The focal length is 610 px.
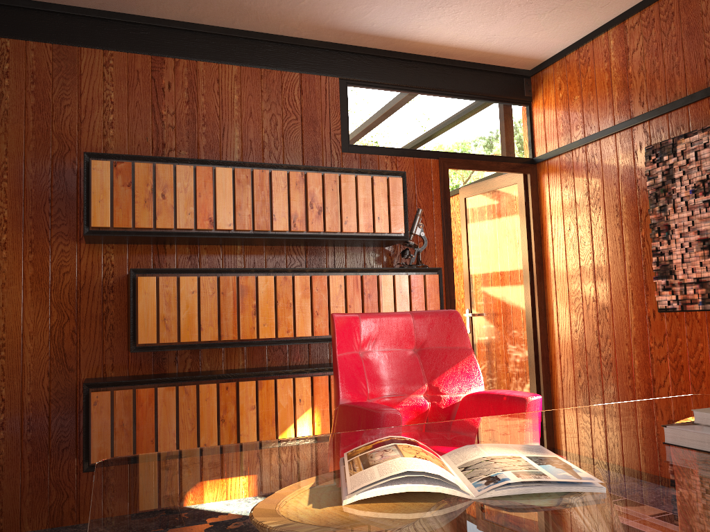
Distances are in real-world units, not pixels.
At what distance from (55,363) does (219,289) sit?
86 cm

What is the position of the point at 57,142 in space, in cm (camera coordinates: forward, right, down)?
(307, -149, -62)

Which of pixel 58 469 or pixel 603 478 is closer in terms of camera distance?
pixel 603 478

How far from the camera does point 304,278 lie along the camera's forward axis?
10.3 feet

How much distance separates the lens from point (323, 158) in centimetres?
359

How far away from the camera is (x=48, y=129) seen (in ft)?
10.0

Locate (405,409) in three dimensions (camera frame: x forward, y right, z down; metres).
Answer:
(2.43, 0.20, 0.57)

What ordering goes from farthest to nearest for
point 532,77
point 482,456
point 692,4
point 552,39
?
point 532,77 > point 552,39 > point 692,4 > point 482,456

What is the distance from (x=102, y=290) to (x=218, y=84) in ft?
4.19

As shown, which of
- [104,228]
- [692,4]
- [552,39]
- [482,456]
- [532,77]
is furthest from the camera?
[532,77]

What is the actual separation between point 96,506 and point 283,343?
2083 mm

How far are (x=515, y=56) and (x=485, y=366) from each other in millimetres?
2148

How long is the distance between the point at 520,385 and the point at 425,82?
2.11 meters

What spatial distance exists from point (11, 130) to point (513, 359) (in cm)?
331

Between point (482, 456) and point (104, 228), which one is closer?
point (482, 456)

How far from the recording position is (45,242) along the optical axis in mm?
3009

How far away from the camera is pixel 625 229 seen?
135 inches

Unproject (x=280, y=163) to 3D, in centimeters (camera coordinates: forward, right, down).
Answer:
(349, -42, -58)

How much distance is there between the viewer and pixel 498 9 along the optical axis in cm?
333

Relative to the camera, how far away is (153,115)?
128 inches

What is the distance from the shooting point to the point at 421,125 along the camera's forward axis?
3881 mm

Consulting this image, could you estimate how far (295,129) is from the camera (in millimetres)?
3542

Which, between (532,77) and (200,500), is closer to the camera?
(200,500)
